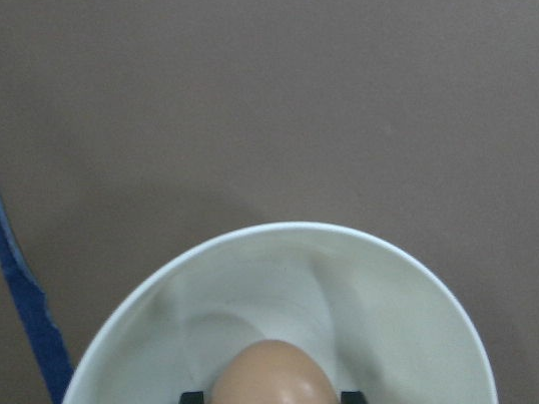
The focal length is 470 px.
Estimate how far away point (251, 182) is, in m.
0.17
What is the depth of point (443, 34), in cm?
18.4
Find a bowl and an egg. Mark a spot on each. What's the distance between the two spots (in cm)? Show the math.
Bowl: at (400, 324), depth ≈ 15.6 cm
Egg: at (275, 376), depth ≈ 14.9 cm
Offset across the image ≈ 4.5 cm
Depth offset = 15.6 - 14.9 = 0.7 cm
Total distance = sqrt(offset across the image^2 + depth offset^2) = sqrt(4.5^2 + 0.7^2) = 4.6 cm
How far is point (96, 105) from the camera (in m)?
0.16
